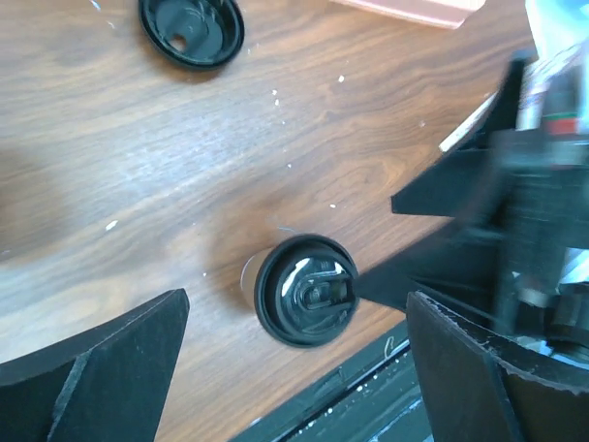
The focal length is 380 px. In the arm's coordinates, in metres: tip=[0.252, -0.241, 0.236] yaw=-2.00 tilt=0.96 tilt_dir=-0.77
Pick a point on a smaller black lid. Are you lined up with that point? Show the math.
Smaller black lid: pixel (197, 33)
Where the gripper would land if lowered straight down: (201, 270)
Error right in the image ≈ -0.010 m
Error up in the image ≈ 0.213 m
Image right, in the arm's axes = (cos(yaw), sin(yaw)) = (cos(-2.00), sin(-2.00)) = (-0.416, -0.909)
Image up, in the arm's axes = (-sin(yaw), cos(yaw)) = (0.909, -0.416)
Move = error right × image right + error up × image up = -0.010 × (-0.416, -0.909) + 0.213 × (0.909, -0.416) = (0.198, -0.080) m
New position = tip + move = (0.252, -0.241) + (0.198, -0.080) = (0.450, -0.321) m
Distance to move = √(0.198² + (-0.080)²) = 0.214 m
Lined up (within 0.02 m)? 0.214 ≥ 0.02, so no
